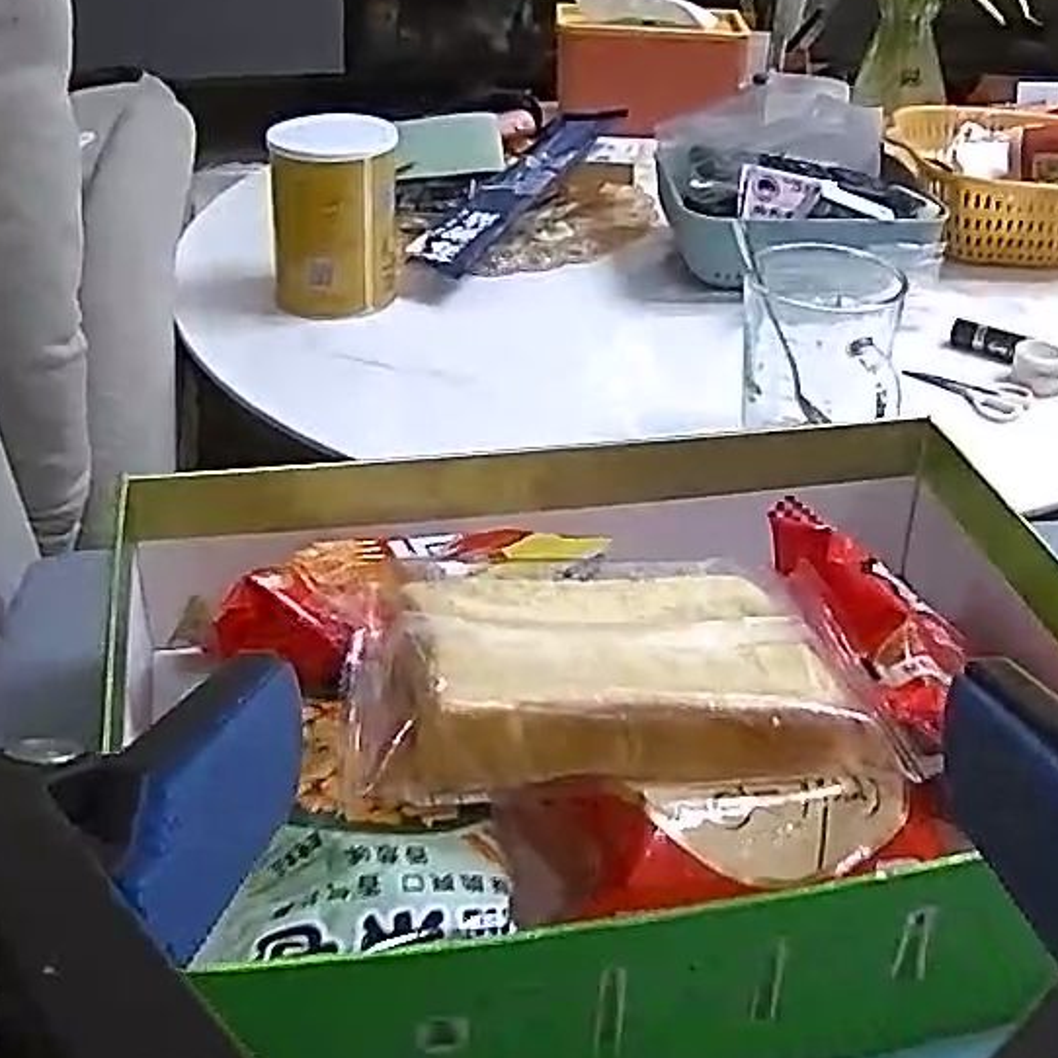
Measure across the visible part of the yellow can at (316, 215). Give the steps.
Actual size ≈ 7.8 cm
Edges: (273, 216), (394, 214)
Size in the image = √((394 - 273)² + (216 - 214)²) = 121 px
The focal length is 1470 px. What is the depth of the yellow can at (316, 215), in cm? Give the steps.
Depth = focal length × actual size / size in the image = 1470 × 7.8 / 121 = 94.8 cm
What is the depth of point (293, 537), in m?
0.452
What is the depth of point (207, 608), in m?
0.450
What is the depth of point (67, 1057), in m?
0.063
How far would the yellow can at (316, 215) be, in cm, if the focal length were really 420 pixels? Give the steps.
Depth = focal length × actual size / size in the image = 420 × 7.8 / 121 = 27.1 cm
